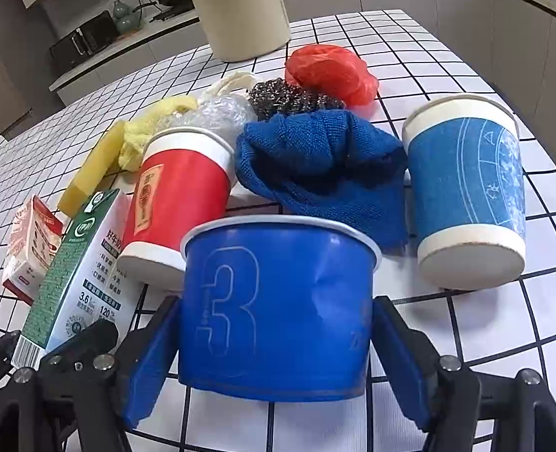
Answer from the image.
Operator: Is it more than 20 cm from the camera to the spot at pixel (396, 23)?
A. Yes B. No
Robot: A
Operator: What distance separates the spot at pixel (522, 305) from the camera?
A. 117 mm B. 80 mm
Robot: A
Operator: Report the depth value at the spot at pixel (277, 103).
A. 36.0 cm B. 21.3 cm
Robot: B
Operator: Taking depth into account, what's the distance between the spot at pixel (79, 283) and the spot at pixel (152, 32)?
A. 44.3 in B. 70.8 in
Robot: B
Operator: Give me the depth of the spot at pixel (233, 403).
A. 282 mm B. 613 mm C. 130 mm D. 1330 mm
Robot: C
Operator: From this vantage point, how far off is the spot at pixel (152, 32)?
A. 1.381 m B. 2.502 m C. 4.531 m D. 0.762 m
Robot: A
